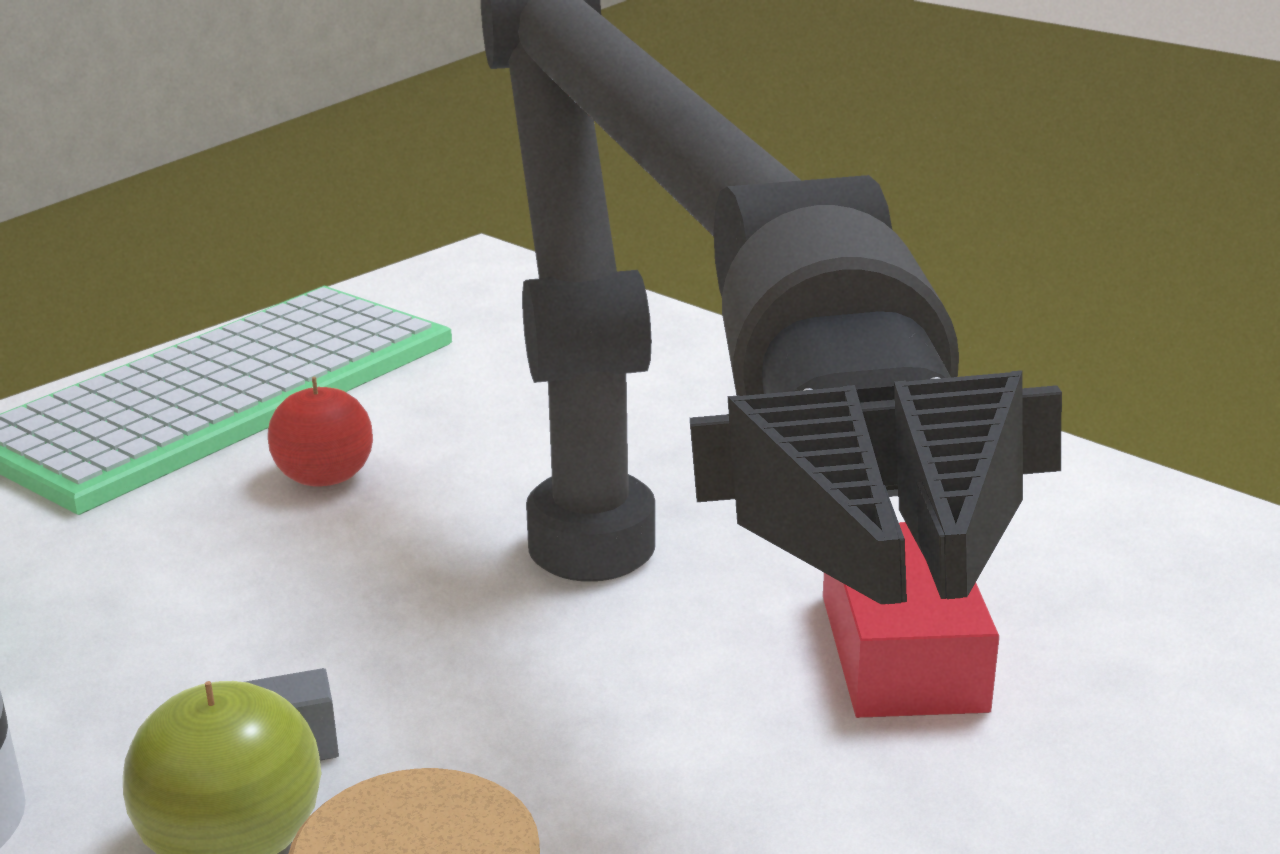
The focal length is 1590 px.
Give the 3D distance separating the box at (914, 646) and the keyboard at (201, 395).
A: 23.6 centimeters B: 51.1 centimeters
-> B
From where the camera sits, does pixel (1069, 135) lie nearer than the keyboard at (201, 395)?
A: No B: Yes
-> A
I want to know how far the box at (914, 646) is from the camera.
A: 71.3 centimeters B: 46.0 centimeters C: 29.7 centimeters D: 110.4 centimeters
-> A
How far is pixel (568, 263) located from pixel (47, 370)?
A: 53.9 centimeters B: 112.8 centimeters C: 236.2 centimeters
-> C
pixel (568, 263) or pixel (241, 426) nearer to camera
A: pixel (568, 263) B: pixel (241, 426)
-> A
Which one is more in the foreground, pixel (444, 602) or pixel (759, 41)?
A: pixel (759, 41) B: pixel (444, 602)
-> B
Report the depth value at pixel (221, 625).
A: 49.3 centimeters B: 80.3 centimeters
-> B
